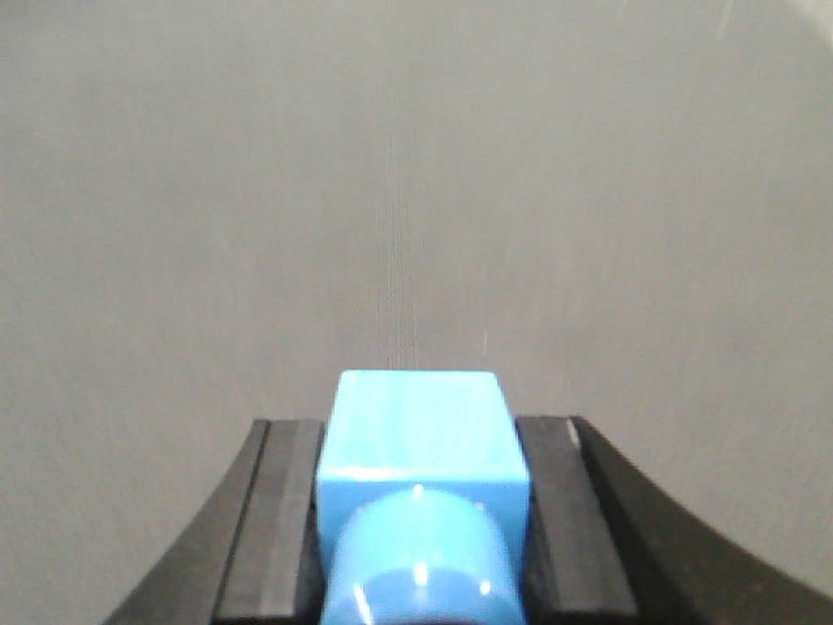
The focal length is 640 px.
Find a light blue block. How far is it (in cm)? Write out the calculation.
Location: (435, 430)
Edges: (318, 468), (529, 477)
Apparent size = √((529 − 318)² + (477 − 468)²) = 211 px
Real size ≈ 3.1 cm
Depth = focal length × real size ÷ apparent size = 640 × 3.1 ÷ 211 = 9.4 cm
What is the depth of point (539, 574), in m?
0.086
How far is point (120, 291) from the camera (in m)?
0.388
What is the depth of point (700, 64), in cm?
57.8
